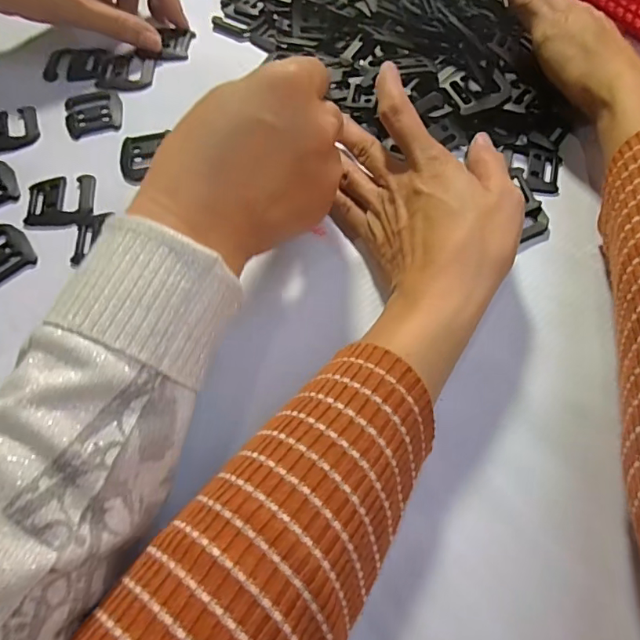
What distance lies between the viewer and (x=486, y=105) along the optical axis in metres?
0.296

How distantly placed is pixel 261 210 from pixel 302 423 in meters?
0.091

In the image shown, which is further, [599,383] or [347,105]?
[347,105]

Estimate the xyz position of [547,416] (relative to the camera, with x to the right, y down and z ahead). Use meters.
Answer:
(0.114, 0.048, 0.230)

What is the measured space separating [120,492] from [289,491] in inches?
2.20

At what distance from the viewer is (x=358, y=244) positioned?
0.283 metres

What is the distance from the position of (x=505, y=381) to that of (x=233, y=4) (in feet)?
1.202

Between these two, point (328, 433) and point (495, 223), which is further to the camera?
point (495, 223)

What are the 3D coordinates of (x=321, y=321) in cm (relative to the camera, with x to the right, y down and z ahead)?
(0.2, 0.1, 26.4)

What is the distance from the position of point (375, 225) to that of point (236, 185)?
0.088m

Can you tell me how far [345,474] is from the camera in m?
0.173

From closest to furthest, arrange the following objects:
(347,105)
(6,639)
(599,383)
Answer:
(6,639) < (599,383) < (347,105)

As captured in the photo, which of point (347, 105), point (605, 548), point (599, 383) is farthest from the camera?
point (347, 105)

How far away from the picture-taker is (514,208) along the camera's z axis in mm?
223

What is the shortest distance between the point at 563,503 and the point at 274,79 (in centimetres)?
22.2

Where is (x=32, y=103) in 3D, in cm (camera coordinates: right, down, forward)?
(-19.8, -15.1, 35.9)

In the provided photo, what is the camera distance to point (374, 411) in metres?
0.182

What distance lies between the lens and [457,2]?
357 mm

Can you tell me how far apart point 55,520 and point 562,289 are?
0.835ft

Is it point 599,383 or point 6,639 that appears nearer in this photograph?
point 6,639

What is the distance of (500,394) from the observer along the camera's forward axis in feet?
0.779

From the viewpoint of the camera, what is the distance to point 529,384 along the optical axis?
239mm

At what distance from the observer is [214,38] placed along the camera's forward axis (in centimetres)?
38.4
